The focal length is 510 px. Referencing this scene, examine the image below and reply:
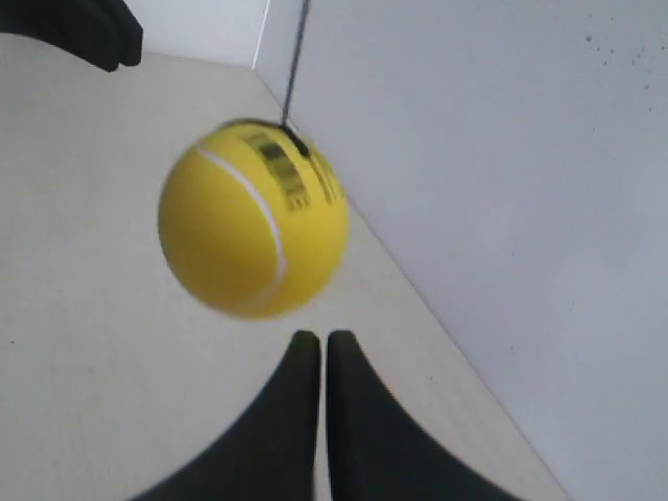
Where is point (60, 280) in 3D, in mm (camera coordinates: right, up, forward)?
(-215, -41, 410)

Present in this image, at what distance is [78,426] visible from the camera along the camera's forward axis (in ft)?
1.06

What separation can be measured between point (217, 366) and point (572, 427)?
268 mm

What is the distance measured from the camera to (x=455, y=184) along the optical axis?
1.607ft

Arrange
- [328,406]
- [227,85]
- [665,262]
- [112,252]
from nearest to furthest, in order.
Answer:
[328,406] → [665,262] → [112,252] → [227,85]

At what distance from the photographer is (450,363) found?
469mm

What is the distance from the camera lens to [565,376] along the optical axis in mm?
390

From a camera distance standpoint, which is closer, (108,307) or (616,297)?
(616,297)

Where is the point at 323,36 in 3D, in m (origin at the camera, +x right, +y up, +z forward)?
(-0.013, 0.262, 0.703)

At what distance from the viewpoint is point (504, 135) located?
1.435 ft

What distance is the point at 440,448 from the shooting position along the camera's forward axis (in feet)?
0.24

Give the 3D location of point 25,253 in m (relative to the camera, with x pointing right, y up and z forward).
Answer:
(-0.250, -0.020, 0.423)

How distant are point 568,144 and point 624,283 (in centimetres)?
10.8

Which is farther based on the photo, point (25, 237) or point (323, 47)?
point (323, 47)

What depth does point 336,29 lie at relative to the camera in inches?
26.48

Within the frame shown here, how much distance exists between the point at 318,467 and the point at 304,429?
2.9 centimetres

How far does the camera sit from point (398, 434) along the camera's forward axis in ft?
0.25

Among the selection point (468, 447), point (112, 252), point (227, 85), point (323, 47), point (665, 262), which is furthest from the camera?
point (227, 85)

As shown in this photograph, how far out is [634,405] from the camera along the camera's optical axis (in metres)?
0.34

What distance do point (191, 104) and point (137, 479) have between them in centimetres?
54.7

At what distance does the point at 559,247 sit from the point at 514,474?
6.89 inches

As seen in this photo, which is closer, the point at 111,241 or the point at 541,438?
the point at 541,438
